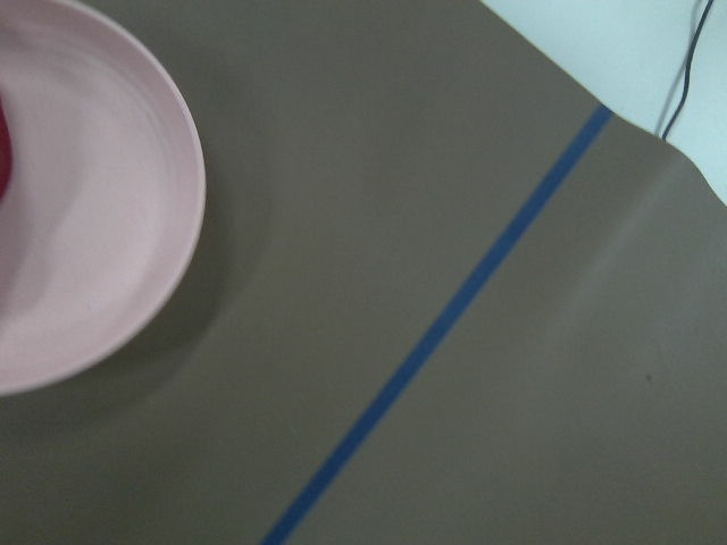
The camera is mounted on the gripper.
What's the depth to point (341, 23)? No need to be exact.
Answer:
roughly 0.29 m
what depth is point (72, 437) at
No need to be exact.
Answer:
roughly 0.27 m
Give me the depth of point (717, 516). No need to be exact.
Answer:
roughly 0.31 m
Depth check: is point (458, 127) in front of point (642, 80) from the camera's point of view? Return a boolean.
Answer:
true
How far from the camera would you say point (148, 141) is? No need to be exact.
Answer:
roughly 0.27 m
